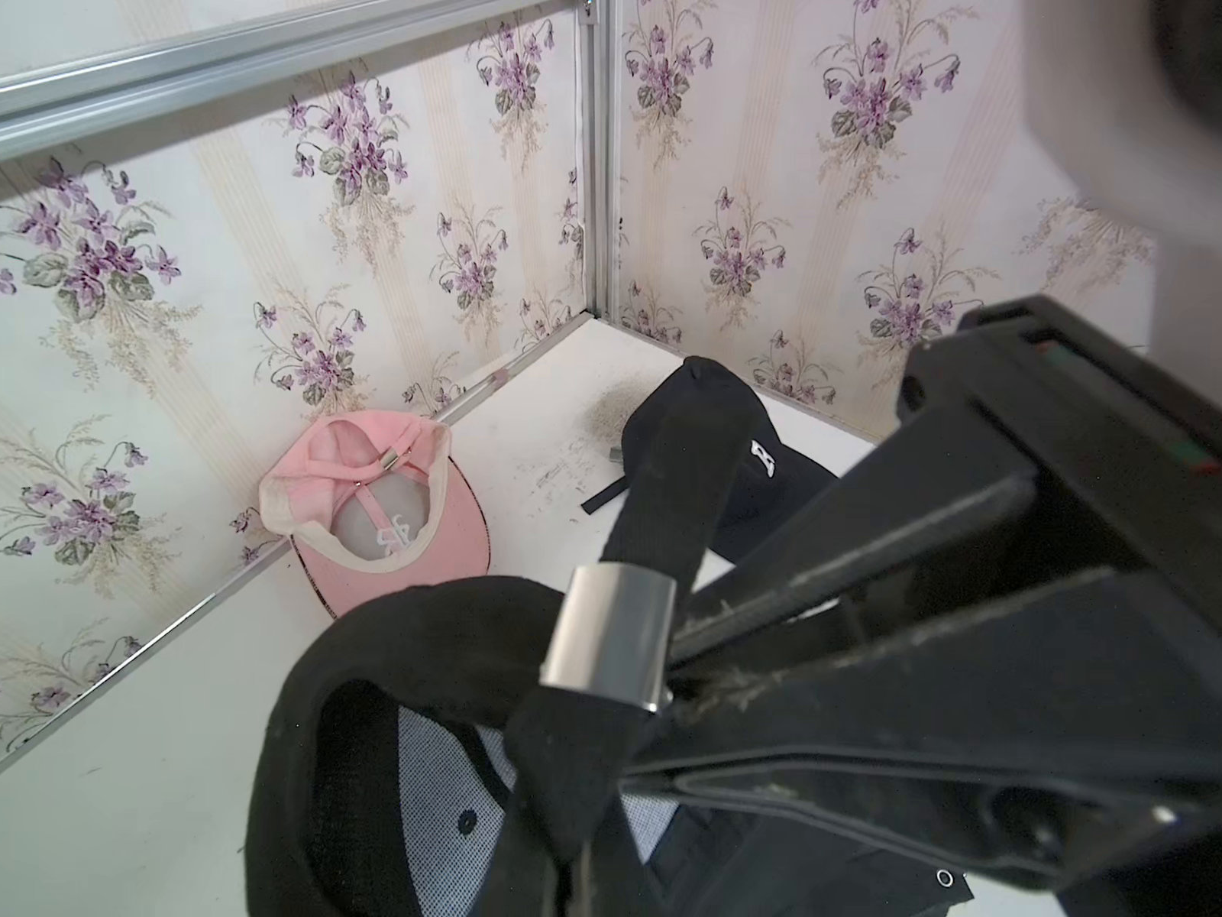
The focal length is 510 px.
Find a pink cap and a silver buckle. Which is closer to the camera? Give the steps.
Pink cap: pixel (411, 536), depth ≈ 54.4 cm
Silver buckle: pixel (609, 638), depth ≈ 7.8 cm
Comparison: 7.8 < 54.4
Answer: silver buckle
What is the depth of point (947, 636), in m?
0.070
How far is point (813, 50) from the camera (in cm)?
50.8
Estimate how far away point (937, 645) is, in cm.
7.0
